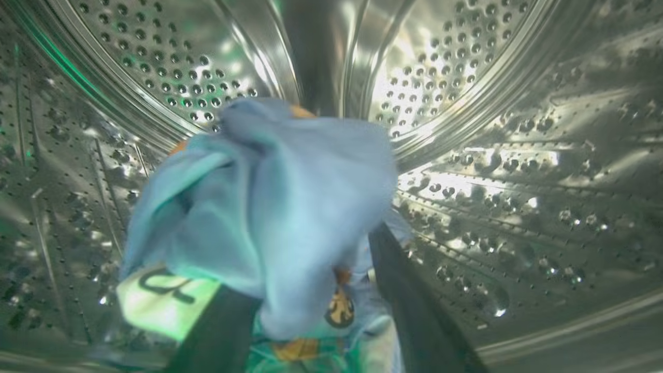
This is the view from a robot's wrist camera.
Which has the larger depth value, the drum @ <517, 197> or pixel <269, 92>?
pixel <269, 92>

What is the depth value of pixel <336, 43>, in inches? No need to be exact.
10 in

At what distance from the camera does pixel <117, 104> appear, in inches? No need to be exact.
11 in

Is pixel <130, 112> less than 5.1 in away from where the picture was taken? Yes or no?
no

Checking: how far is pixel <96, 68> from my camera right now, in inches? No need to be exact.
10 in

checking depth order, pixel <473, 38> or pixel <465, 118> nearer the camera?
pixel <473, 38>

